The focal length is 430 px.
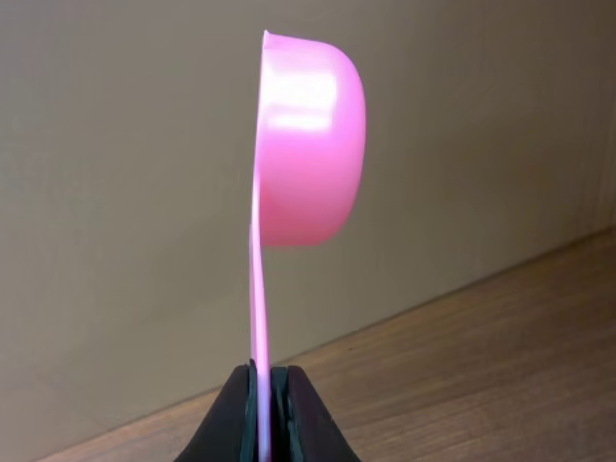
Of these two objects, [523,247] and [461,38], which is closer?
[461,38]

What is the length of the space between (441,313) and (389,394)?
5.14 inches

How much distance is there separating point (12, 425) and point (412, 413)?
1.641 ft

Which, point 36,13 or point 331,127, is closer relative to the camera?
point 331,127

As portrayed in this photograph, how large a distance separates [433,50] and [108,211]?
33.5 centimetres

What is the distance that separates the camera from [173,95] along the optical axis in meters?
0.350

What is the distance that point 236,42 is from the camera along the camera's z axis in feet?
1.122

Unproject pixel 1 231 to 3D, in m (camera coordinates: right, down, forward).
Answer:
(-0.285, 0.001, 0.371)

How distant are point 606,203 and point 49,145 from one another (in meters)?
0.643

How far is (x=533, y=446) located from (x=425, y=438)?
0.100 metres

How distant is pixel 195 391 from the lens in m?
0.574

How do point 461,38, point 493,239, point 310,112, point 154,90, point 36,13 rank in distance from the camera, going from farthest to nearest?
point 493,239 → point 461,38 → point 154,90 → point 36,13 → point 310,112

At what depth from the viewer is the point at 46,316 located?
0.438 metres

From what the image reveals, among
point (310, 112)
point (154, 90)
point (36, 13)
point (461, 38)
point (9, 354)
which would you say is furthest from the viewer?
point (9, 354)

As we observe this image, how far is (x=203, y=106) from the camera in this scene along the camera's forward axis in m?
0.363

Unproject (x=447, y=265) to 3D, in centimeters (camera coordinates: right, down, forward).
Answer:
(17.8, 4.5, 56.7)

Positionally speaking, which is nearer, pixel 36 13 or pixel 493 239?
pixel 36 13

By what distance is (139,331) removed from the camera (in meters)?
0.487

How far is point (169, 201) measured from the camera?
1.326 feet

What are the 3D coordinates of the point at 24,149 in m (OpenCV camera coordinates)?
(-0.239, -0.069, 0.338)

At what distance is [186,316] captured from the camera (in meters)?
0.494

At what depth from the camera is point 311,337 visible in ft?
1.885

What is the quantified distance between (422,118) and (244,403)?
404 mm
